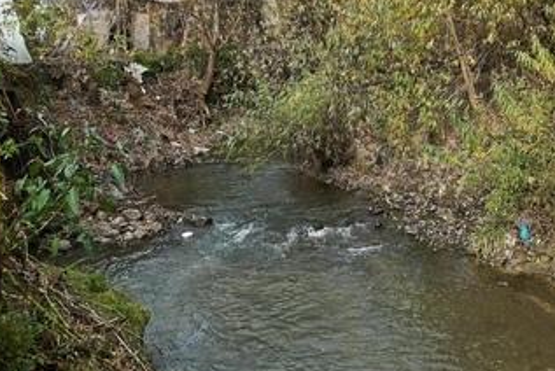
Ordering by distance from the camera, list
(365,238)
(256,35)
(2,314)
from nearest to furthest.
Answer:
(2,314), (365,238), (256,35)

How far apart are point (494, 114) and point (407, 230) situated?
7.94 ft

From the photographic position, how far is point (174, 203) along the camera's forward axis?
14.3 m

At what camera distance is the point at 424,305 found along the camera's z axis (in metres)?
9.13

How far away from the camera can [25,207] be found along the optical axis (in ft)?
14.6

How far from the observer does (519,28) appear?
12882 mm

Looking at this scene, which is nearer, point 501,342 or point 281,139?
point 501,342

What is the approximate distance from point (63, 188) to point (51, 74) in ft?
49.1

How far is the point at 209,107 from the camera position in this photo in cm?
2127

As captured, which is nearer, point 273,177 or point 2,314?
point 2,314

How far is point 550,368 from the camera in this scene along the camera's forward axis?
7.34m

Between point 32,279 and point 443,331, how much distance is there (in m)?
4.77

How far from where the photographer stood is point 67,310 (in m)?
5.48

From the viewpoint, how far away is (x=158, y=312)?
9082 millimetres

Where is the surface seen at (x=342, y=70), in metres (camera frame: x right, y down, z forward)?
(1.28, -2.23, 15.05)

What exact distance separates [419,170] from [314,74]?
3230 mm

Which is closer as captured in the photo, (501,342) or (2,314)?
(2,314)

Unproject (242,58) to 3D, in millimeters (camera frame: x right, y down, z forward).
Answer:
(-883, -3312, 20554)

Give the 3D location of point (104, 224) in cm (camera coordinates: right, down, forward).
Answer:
(-275, 64, 1254)

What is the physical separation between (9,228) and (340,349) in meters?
4.32

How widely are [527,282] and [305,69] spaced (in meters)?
8.20

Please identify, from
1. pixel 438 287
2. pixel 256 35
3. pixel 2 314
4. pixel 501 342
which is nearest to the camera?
pixel 2 314

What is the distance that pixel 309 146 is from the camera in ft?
51.5
